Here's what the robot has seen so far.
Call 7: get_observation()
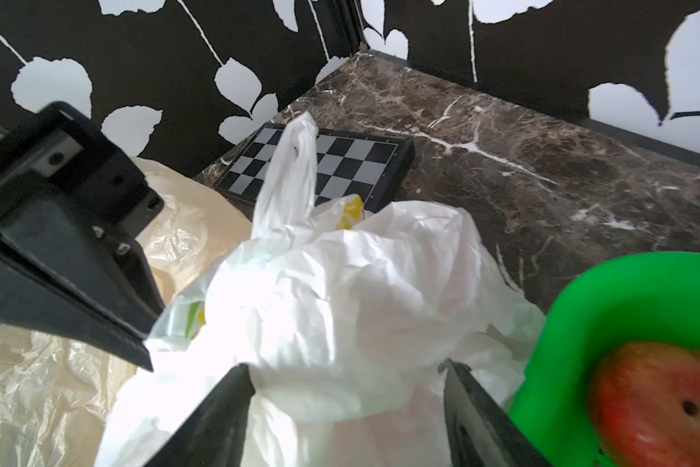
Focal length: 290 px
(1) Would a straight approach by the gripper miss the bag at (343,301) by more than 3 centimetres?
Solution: no
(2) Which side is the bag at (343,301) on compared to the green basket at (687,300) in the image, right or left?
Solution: left
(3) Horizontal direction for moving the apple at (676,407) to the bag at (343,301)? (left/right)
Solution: left
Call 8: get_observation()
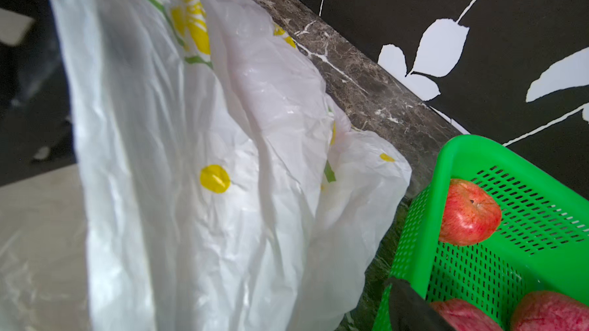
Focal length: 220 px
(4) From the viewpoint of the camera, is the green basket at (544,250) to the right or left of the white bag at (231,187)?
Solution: right
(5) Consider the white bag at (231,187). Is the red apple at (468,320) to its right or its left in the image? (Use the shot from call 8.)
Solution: right
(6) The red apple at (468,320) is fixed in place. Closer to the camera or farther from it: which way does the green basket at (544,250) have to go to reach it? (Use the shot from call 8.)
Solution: closer
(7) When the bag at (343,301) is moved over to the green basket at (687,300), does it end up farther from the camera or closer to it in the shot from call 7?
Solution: farther
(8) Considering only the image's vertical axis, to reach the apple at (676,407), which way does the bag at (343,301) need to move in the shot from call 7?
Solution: down
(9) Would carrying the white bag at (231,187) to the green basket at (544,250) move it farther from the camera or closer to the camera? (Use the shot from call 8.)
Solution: farther
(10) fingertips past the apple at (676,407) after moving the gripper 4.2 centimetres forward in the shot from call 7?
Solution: yes
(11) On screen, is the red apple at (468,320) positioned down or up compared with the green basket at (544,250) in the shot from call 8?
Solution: down
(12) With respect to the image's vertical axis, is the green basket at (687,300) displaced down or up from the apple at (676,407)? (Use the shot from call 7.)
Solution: up
